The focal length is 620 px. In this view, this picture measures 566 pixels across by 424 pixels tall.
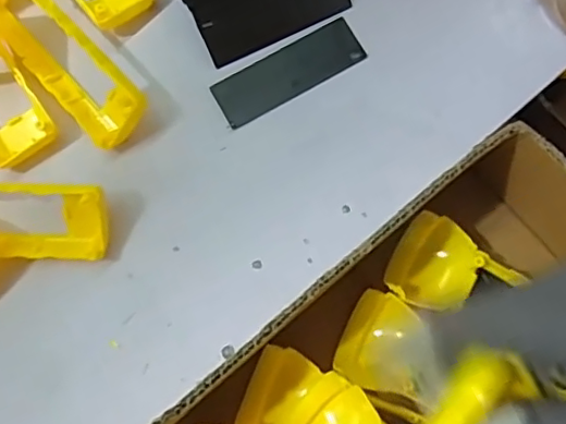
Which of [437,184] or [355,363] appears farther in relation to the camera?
[355,363]

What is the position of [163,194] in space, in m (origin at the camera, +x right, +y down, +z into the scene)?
(-0.069, -0.011, 0.360)

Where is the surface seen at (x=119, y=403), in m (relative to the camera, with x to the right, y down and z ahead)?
(-0.089, 0.103, 0.347)

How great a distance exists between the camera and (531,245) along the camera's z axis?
37.9cm

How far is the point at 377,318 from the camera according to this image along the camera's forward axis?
359 millimetres

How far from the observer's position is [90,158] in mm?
365

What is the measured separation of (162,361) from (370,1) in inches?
9.58

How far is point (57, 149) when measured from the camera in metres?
0.368

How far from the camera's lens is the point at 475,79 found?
14.31 inches

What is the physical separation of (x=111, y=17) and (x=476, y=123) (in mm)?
225

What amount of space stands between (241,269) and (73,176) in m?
0.113

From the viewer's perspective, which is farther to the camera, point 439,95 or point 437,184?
point 439,95

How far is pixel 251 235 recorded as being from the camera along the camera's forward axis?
35.3 cm

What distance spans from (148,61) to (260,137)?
85mm

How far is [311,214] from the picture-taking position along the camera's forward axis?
0.355 meters

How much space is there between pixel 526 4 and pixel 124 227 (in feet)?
0.910

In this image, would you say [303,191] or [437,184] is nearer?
[437,184]

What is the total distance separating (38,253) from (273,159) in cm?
14.2

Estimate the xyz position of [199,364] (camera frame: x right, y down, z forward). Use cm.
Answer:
(-4.5, 8.2, 34.5)

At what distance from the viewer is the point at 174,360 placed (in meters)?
0.345

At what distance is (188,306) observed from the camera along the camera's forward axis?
0.350 meters
